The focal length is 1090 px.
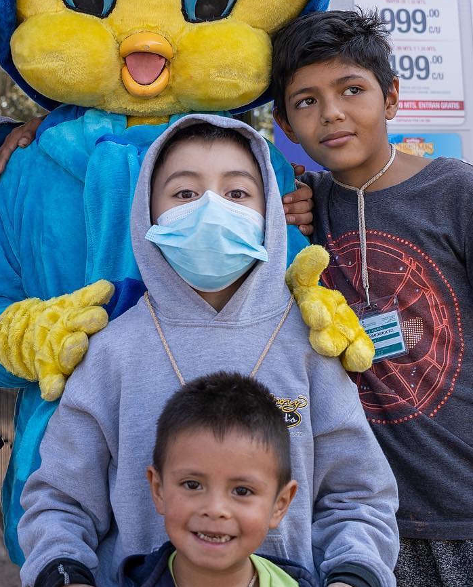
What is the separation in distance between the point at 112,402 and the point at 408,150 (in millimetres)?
2789

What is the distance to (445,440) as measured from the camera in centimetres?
226

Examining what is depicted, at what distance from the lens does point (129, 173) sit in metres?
2.09

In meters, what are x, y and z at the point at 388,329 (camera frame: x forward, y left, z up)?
(2.22, -0.30, -0.07)

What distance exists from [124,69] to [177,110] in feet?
0.47

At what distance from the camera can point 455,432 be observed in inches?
89.4

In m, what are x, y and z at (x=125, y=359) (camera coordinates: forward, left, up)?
(1.86, 0.19, -0.11)

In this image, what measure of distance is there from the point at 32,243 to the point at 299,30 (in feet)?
2.23

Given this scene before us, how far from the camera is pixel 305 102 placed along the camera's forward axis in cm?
221

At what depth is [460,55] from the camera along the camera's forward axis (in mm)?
4486

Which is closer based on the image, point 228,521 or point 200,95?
point 228,521

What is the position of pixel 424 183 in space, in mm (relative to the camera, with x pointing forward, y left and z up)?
(2316, -392, 230)

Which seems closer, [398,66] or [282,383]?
[282,383]

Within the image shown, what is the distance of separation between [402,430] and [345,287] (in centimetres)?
32

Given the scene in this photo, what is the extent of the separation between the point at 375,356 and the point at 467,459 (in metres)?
0.29

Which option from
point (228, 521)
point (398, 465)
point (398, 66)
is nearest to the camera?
point (228, 521)

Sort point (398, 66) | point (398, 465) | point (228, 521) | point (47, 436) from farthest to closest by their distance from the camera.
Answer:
1. point (398, 66)
2. point (398, 465)
3. point (47, 436)
4. point (228, 521)

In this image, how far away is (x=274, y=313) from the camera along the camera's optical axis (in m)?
1.91

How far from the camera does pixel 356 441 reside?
1.89 m

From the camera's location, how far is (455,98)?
4471mm

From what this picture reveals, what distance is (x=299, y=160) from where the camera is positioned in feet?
13.9

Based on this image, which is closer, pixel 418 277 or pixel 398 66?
pixel 418 277

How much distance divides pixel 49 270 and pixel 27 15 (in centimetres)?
55
